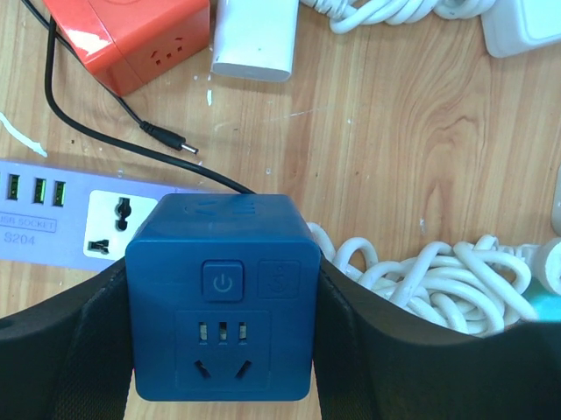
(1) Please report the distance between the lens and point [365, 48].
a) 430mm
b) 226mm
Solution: b
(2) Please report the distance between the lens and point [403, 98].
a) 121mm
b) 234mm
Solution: b
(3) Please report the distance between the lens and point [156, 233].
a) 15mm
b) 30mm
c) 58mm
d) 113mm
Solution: d
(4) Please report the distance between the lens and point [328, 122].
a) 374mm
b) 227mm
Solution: b
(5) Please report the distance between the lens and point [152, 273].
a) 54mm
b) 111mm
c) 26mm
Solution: b
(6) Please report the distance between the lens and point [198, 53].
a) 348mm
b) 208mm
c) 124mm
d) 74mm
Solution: b
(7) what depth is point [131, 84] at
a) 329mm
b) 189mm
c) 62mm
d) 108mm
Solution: b
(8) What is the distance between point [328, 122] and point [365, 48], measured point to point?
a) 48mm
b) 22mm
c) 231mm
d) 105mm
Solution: a
